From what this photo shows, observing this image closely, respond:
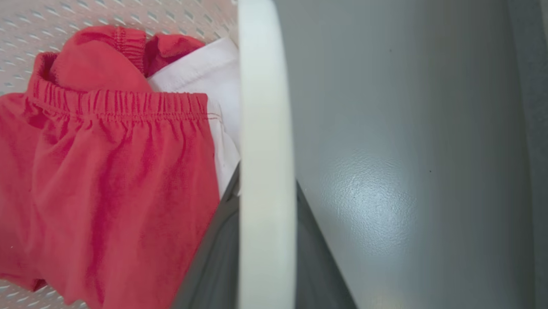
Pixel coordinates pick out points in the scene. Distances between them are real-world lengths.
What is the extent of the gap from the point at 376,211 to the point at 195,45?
16.7cm

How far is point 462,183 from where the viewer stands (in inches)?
6.81

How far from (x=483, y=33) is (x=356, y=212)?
15.4 cm

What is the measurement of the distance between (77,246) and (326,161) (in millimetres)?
167

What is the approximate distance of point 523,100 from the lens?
17.2 centimetres

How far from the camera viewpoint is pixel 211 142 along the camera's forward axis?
6.13 inches

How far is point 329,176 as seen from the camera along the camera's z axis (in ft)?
0.603

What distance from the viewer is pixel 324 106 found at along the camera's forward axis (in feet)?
0.617

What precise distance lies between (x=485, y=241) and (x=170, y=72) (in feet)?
0.759

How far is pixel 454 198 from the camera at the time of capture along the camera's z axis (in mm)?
173

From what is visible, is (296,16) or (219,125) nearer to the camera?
(219,125)

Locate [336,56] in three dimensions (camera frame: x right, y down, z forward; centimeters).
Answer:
(4.7, -7.4, 19.1)

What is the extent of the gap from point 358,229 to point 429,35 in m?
0.148

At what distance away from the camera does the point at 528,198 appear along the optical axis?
0.167 meters

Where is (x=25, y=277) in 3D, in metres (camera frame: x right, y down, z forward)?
(-0.181, 0.091, 0.165)

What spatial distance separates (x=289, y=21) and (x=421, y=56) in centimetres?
10.1

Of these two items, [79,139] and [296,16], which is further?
[296,16]

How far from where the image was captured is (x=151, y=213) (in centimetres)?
13.8

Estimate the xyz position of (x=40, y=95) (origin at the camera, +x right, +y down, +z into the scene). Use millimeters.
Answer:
(-152, -38, 147)

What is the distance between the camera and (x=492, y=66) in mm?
176

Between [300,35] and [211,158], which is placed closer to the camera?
[211,158]
